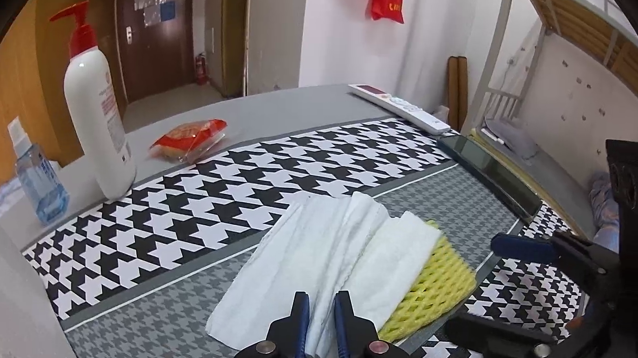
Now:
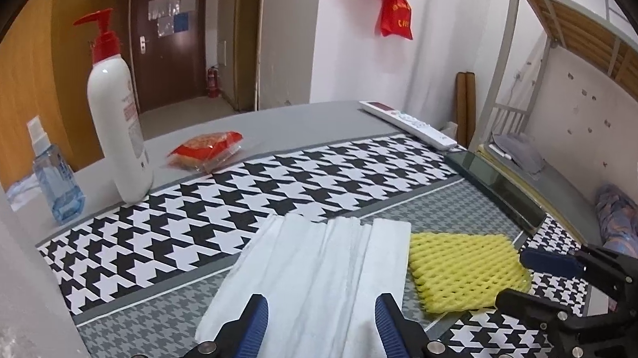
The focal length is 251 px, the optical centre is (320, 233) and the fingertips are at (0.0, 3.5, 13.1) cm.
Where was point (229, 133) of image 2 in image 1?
[212, 121]
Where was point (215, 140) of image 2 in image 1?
[198, 129]
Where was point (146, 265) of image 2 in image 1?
[129, 264]
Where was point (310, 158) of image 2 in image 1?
[297, 144]
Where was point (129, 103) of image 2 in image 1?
[107, 96]
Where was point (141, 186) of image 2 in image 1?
[123, 181]
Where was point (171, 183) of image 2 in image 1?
[154, 176]
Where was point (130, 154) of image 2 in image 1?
[110, 149]
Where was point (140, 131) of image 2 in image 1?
[121, 124]
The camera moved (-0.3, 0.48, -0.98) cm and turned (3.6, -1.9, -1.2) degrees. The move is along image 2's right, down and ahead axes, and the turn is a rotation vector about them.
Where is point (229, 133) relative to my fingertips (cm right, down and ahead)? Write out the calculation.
In image 1: (212, 121)
Lens distortion: too large to triangulate
Depth ≈ 25.1 cm
Right of the camera ≈ -10.2 cm
Down from the camera ≈ -11.2 cm
From the fingertips = (right, down, depth) − fingertips = (-10.2, -11.2, 25.1) − (0.0, 3.5, 13.1) = (-10.2, -14.7, 12.0) cm
If I closed now, would that point be between the fingertips? no
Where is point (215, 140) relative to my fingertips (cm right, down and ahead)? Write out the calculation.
In image 1: (198, 129)
Lens distortion: too large to triangulate
Depth ≈ 24.2 cm
Right of the camera ≈ -11.5 cm
Down from the camera ≈ -10.2 cm
From the fingertips = (right, down, depth) − fingertips = (-11.5, -10.2, 24.2) − (0.0, 3.5, 13.1) = (-11.5, -13.7, 11.1) cm
If I closed now, would that point be between the fingertips? no
